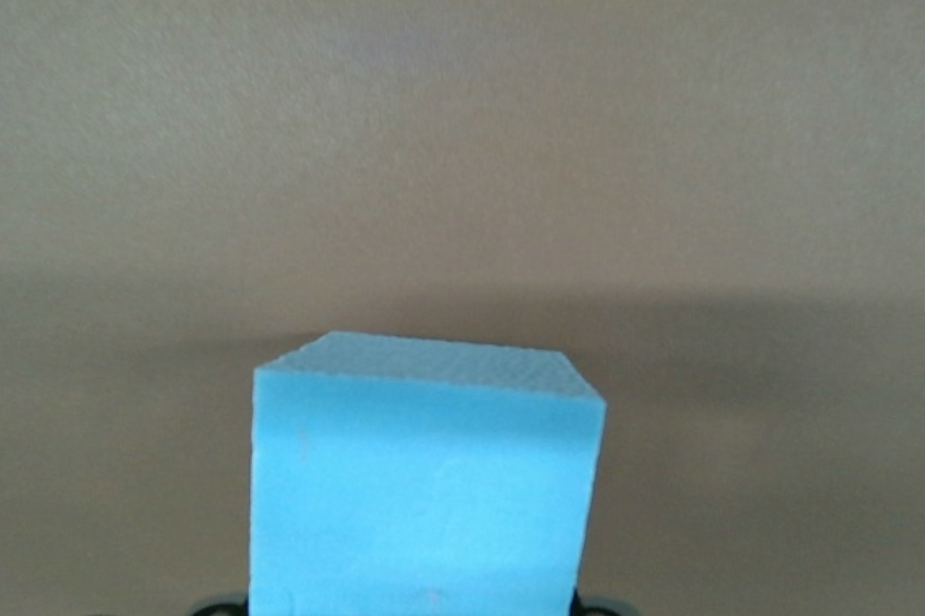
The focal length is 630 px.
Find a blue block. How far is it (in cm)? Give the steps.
Location: (425, 467)
Opposite edges: (252, 516), (583, 541)
Apparent size = sqrt((583 - 252)**2 + (541 - 516)**2) = 332 px
Real size ~ 5.8 cm
Depth = focal length * real size / apparent size = 630 * 5.8 / 332 = 11.0 cm
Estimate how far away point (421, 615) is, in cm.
11.4
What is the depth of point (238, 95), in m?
0.158
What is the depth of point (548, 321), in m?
0.169
